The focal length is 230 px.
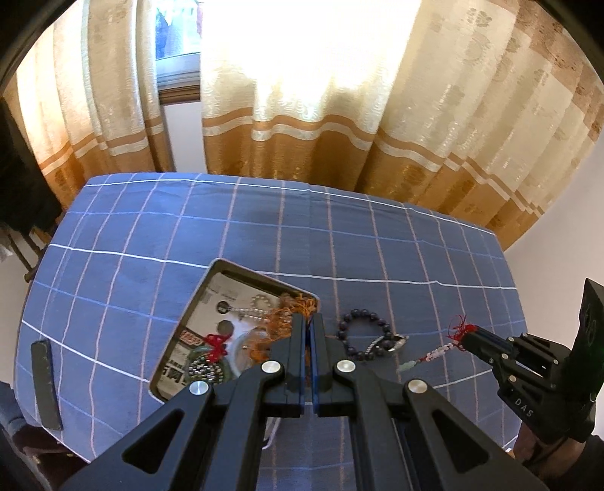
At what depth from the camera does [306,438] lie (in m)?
0.225

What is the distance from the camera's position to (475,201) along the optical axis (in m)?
0.894

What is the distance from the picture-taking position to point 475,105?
460mm

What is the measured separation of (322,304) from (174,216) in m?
0.293

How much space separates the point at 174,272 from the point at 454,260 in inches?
20.91

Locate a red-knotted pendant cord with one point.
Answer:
(437, 351)

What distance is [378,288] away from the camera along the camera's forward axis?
359 mm

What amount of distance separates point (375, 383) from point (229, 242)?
0.331 metres

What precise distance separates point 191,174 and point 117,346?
1.166 feet

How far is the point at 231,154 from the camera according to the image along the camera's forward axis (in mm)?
723

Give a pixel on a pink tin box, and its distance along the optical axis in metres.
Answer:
(189, 314), 0.264 metres

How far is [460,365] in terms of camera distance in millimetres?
301

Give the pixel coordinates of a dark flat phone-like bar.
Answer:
[47, 385]

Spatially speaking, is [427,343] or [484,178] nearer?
[427,343]

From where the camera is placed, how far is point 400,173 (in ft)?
2.495

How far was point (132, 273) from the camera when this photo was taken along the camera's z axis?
29.3 cm

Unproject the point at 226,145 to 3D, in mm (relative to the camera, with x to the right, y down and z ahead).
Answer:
(-260, -381, 678)

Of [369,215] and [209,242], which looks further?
[369,215]

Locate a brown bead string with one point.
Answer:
(283,321)

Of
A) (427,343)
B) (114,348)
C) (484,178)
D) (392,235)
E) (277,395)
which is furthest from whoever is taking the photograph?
(484,178)

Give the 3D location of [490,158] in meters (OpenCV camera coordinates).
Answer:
(0.796, -0.436, 0.680)

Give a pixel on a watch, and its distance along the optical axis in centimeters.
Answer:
(397, 343), 28.4 centimeters
